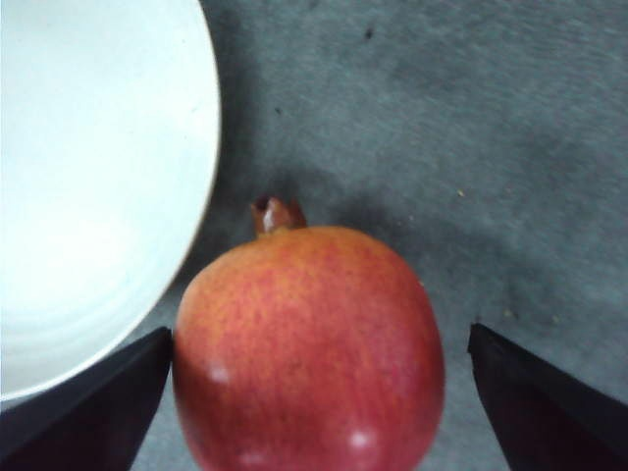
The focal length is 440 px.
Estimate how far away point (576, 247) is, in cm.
15.5
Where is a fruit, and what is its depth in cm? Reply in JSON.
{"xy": [308, 368], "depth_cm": 9.6}
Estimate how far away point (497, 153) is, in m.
0.157
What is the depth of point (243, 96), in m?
0.168
